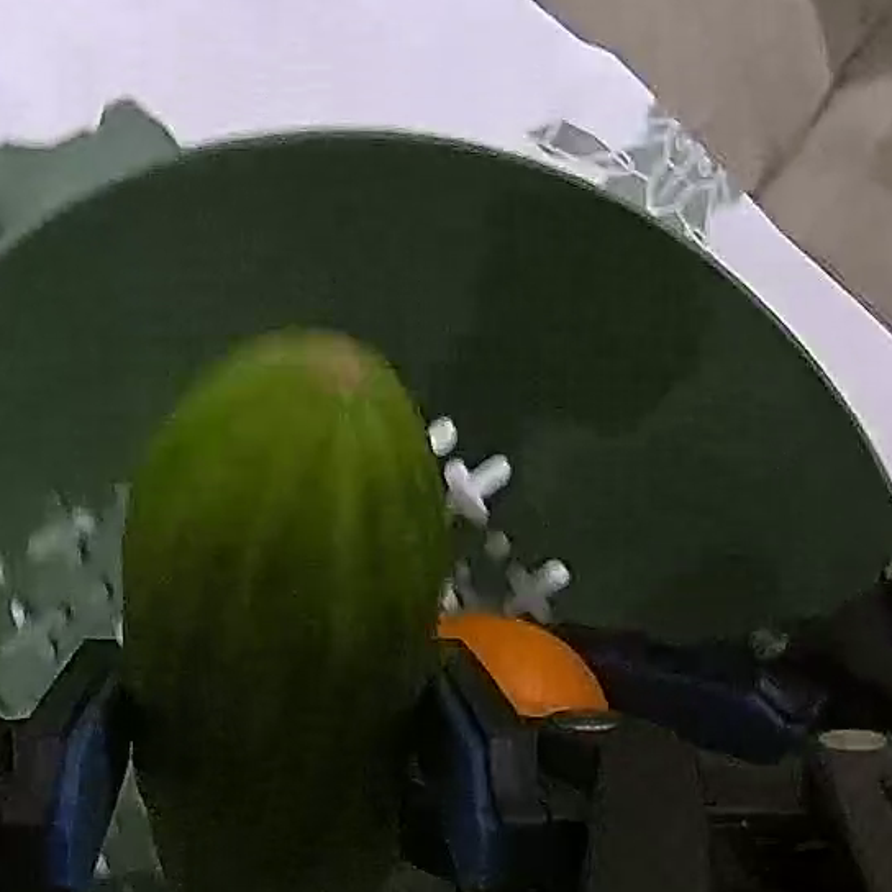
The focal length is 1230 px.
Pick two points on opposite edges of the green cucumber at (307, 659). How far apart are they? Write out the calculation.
Physical span ≈ 3.2 cm
Endpoints: (121, 639), (434, 673)
Apparent span = sqrt((434 - 121)^2 + (673 - 639)^2) = 315 px
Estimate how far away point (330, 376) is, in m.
0.107
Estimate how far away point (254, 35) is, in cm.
30.4
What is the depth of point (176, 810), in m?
0.130
